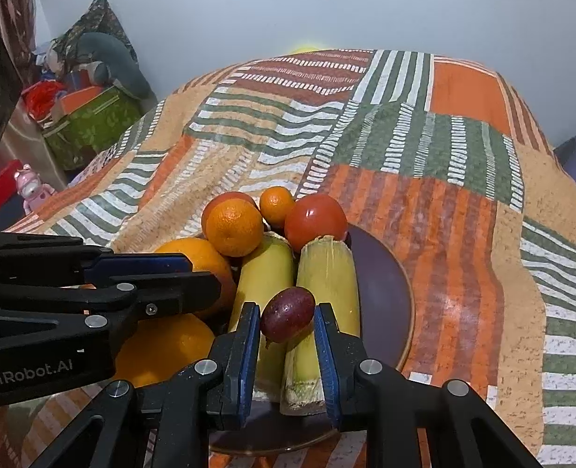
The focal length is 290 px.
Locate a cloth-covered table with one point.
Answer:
(456, 223)

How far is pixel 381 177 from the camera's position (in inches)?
10.09

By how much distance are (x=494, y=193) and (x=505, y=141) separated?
10.3 centimetres

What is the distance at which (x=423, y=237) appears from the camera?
0.699 feet

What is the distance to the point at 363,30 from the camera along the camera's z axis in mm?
868

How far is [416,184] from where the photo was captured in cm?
24.0

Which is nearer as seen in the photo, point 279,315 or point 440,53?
point 279,315

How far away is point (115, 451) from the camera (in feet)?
0.13

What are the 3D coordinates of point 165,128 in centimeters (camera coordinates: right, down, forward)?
(-19.6, -17.3, 41.5)

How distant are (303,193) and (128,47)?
59.04 inches

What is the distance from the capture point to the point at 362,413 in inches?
2.50

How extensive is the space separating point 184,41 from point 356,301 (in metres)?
1.42

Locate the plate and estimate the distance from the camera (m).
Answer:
(400, 298), 0.158 m

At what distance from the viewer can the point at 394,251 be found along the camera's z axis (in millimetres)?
212

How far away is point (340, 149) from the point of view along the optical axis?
284 mm

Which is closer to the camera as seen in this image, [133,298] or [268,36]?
[133,298]

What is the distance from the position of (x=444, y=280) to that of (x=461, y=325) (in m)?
0.04

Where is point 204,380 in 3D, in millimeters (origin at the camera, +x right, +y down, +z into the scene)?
(-23, 40, 70)

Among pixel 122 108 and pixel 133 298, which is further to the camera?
pixel 122 108
